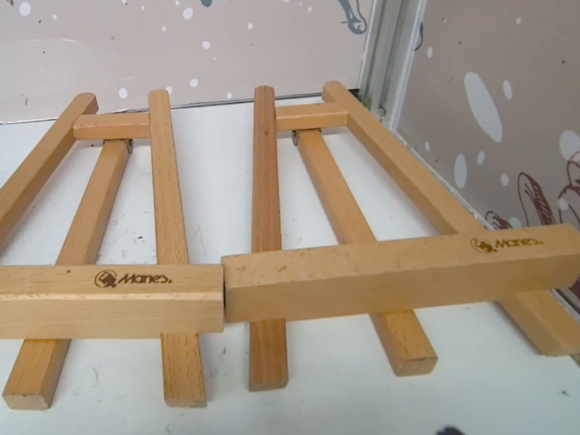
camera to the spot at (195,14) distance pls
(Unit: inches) 17.0 in.
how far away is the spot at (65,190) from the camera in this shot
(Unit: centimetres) 31.9 cm.
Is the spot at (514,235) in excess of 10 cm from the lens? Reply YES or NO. YES.
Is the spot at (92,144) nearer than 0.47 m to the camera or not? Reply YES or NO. YES.
